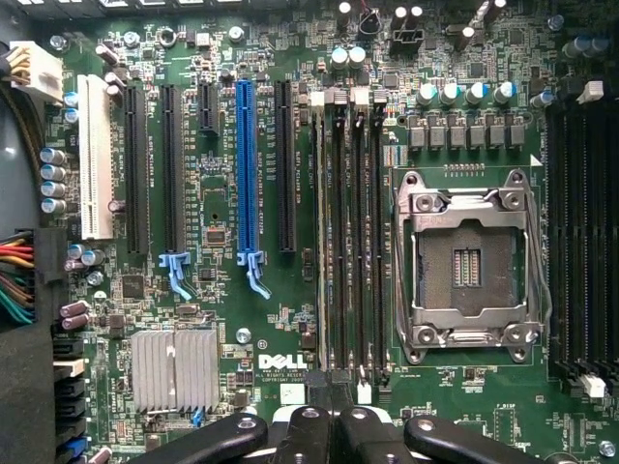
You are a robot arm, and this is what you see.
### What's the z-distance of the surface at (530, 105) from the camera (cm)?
20.5 centimeters

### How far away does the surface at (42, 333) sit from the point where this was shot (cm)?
18.6 centimeters

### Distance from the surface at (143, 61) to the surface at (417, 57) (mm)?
153 millimeters

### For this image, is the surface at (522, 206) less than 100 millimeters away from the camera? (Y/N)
N

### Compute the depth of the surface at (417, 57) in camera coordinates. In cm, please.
20.7 centimeters

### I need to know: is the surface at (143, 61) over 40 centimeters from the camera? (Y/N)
N

